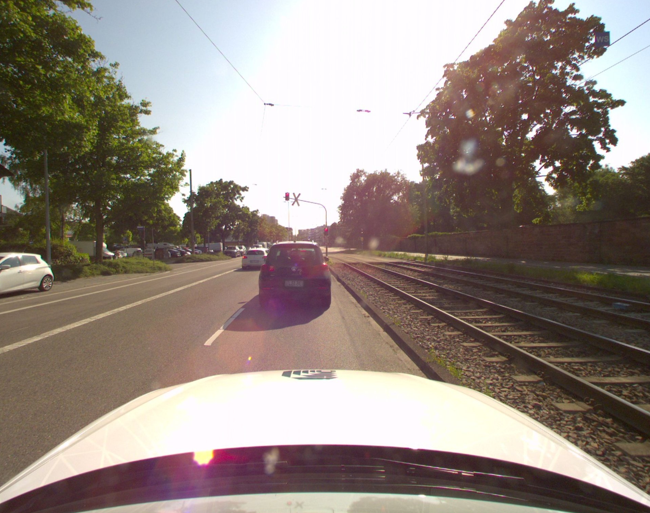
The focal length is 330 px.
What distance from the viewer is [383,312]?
7524 millimetres

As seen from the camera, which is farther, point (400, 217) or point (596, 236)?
point (400, 217)

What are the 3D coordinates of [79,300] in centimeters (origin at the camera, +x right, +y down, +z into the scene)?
(-761, 134, 976)

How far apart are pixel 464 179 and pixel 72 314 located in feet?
71.8

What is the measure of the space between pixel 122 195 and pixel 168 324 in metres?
19.7

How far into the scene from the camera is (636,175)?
63886 mm

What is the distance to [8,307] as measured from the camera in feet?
29.9

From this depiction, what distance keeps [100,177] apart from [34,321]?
14886mm

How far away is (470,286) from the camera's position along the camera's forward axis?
11723mm

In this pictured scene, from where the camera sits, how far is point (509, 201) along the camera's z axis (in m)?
24.7

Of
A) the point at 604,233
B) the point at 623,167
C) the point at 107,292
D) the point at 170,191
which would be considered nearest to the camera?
the point at 107,292

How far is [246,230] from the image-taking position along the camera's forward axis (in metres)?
62.7

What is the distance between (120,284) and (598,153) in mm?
26378

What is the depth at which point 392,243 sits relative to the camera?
54882mm

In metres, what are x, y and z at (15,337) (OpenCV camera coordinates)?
(-5.29, 1.37, 5.34)

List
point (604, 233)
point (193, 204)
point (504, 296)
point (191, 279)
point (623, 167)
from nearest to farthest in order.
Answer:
1. point (504, 296)
2. point (191, 279)
3. point (604, 233)
4. point (193, 204)
5. point (623, 167)

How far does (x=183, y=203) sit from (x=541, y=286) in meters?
38.8

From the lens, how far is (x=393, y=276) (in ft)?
52.9

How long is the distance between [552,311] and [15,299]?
16.2 metres

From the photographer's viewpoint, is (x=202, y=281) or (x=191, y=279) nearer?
(x=202, y=281)

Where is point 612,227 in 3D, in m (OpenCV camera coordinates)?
(13.16, -1.34, 16.13)

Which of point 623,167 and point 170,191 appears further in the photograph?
point 623,167

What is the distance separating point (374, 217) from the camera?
68743mm
